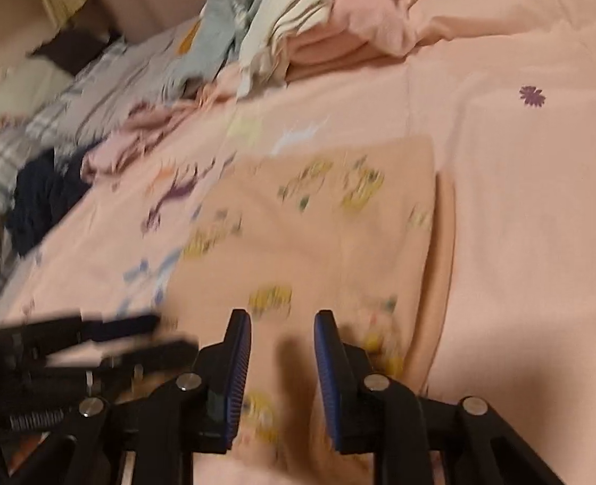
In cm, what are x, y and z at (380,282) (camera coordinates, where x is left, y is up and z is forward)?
(-4.0, -2.0, 15.7)

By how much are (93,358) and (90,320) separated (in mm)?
110

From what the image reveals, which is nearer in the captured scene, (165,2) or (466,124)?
(466,124)

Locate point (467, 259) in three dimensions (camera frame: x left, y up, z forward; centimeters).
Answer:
(-9.8, -1.0, 17.1)

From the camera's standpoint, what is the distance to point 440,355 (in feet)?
0.48

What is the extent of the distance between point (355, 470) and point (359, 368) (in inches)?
3.02

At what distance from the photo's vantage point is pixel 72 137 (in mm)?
771

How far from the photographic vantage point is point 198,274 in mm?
212

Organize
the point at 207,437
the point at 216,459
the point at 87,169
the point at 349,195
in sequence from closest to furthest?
the point at 207,437 < the point at 216,459 < the point at 349,195 < the point at 87,169

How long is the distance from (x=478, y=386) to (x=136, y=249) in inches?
14.12

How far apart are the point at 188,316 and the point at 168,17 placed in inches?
59.82

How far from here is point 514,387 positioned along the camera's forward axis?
11.9 centimetres

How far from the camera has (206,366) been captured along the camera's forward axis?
0.09 metres

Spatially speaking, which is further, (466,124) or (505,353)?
(466,124)

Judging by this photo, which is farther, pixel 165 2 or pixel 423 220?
pixel 165 2

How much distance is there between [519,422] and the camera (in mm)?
107

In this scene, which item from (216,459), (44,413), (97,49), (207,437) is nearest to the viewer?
(207,437)

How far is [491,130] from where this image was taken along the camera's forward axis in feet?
0.71

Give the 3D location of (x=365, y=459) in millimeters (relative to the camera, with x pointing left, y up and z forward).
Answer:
(-32, -99, 124)

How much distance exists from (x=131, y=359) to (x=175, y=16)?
60.52 inches

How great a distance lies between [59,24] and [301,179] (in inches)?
70.04

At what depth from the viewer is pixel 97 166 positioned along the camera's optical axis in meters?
0.52

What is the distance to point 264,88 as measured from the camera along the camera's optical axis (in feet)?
1.48
